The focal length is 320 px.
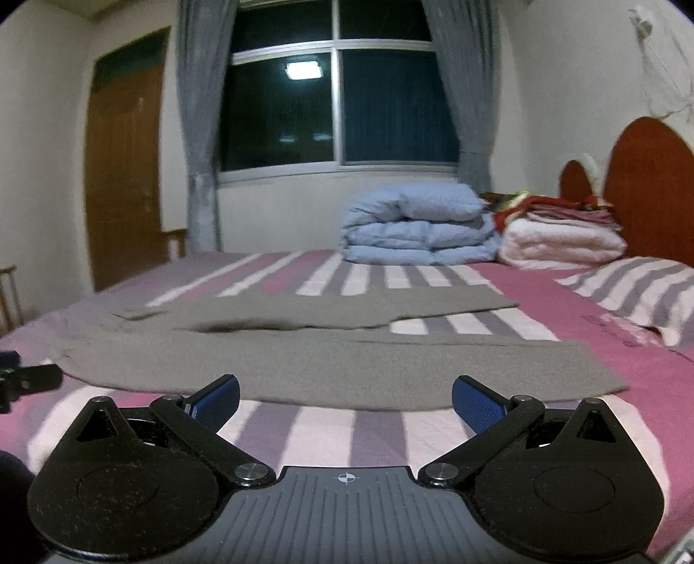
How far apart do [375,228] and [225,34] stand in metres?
1.809

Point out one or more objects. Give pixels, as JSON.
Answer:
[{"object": "striped pillow", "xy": [638, 295]}]

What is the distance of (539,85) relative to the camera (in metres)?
1.338

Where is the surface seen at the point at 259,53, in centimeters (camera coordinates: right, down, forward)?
(-60.2, -165.8, 164.9)

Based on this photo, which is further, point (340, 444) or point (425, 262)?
point (425, 262)

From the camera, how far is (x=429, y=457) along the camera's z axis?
22.8 centimetres

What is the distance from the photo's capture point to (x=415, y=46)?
1621 mm

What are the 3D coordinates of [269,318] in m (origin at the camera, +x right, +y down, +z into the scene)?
(-0.128, 0.032, 0.514)

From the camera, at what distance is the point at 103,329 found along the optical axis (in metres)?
0.497

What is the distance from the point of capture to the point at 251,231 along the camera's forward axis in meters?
1.938

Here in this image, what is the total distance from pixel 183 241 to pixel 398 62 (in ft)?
6.088

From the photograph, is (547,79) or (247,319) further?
(547,79)

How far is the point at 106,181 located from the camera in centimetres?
178.8

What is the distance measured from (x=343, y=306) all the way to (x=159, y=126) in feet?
6.785

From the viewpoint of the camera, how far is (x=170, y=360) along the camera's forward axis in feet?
1.298

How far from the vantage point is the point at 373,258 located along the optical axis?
1.024m

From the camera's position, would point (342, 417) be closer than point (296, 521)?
No

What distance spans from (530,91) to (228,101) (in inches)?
78.04
